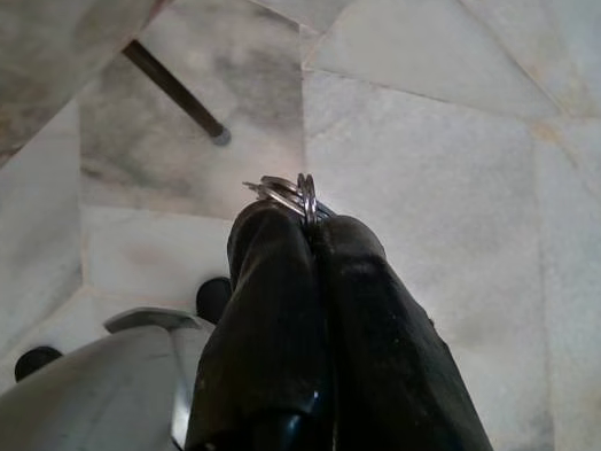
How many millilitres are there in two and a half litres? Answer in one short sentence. Two and a half litres is 2500 millilitres.
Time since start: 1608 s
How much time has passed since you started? It has been 1608 seconds since I started.
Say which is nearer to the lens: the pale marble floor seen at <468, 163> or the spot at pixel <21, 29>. the spot at pixel <21, 29>
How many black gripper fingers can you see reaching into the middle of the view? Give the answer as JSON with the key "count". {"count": 2}
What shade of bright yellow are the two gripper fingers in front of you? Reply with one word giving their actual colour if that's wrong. Black
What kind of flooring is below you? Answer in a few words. Pale marble tiles
